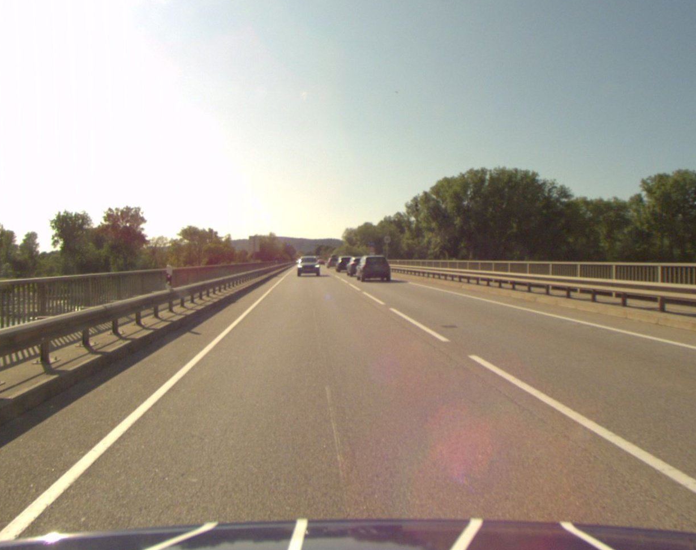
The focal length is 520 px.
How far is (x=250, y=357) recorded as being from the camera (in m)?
8.67

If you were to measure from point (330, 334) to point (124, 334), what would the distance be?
4224 mm

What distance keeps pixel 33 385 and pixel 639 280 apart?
1432cm

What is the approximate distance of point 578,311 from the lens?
14.0m

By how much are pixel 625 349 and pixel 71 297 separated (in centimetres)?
1008

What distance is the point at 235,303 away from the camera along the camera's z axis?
18713 mm

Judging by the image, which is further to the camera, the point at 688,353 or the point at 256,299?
the point at 256,299

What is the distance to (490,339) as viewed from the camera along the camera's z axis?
1020cm

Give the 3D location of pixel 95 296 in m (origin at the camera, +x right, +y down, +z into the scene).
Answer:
(-5.59, 0.47, 10.89)

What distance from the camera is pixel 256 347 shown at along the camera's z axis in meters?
9.56

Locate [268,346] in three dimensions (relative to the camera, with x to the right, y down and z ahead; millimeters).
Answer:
(-1549, 1349, 9757)

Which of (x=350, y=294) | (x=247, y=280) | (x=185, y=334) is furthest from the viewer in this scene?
(x=247, y=280)

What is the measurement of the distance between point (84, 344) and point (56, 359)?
497 mm

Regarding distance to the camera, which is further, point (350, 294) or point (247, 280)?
point (247, 280)

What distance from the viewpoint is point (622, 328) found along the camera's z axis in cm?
1125

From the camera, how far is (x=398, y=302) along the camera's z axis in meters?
18.2

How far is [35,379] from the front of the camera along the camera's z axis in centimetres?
632

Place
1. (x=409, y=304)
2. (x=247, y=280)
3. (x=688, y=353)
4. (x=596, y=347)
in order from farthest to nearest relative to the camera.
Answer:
1. (x=247, y=280)
2. (x=409, y=304)
3. (x=596, y=347)
4. (x=688, y=353)

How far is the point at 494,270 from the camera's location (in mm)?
24830

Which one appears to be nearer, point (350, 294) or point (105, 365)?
point (105, 365)

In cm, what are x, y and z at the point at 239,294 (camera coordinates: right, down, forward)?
(-480, 84, 2218)

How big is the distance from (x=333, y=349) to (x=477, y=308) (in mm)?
7675

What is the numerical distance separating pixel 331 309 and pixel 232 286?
9.24 meters
